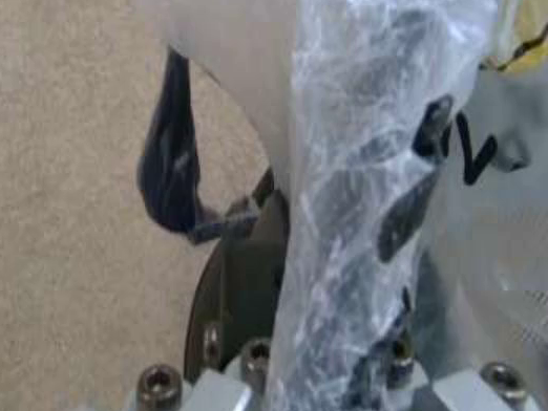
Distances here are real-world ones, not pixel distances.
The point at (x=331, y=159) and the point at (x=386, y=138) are 1.0 centimetres apart.
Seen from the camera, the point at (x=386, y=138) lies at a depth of 8.9 centimetres.
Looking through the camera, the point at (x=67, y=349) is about 38.2 centimetres away.
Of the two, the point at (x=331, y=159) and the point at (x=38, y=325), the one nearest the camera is the point at (x=331, y=159).
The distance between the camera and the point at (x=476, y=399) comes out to 8.8 centimetres.
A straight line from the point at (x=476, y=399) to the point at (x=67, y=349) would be 35.7 centimetres long.
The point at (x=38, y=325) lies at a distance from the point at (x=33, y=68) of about 17.0 centimetres.
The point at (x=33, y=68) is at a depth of 43.4 centimetres.
